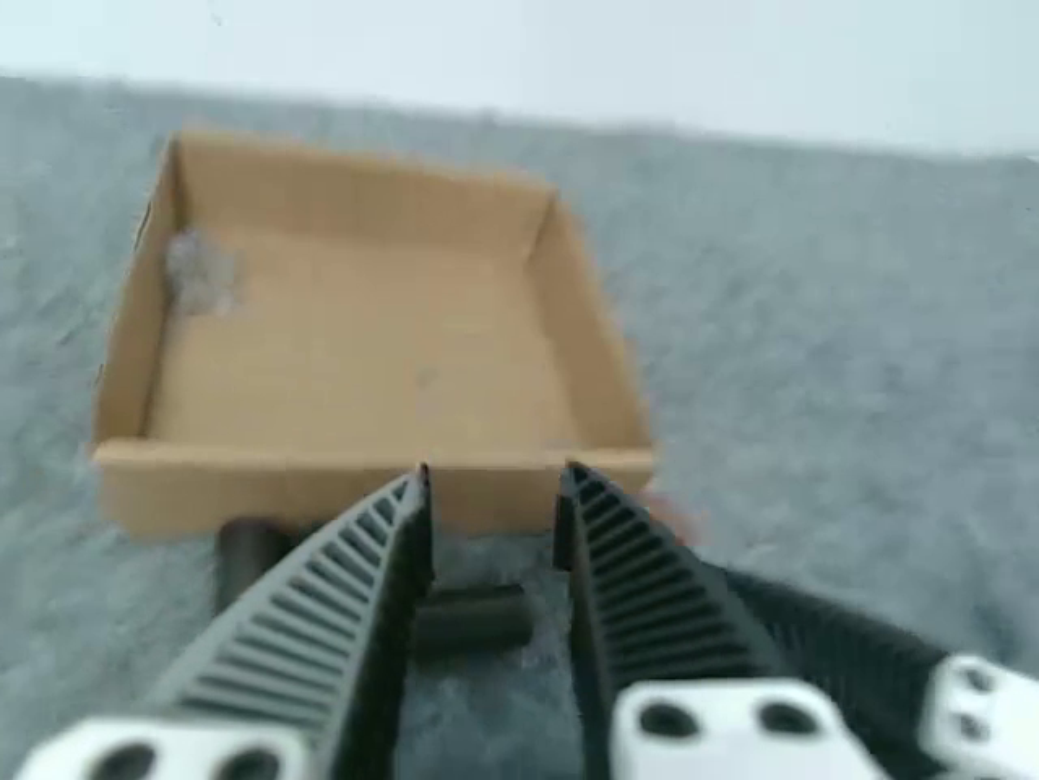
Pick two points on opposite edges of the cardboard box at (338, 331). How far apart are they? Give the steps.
Physical span ≈ 15.9 cm
Edge pixels: (111, 334), (613, 329)
Apparent span = √((613 - 111)² + (334 - 329)²) = 502 px
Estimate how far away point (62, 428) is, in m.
0.223
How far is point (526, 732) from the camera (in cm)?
19.3
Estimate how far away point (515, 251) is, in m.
0.322
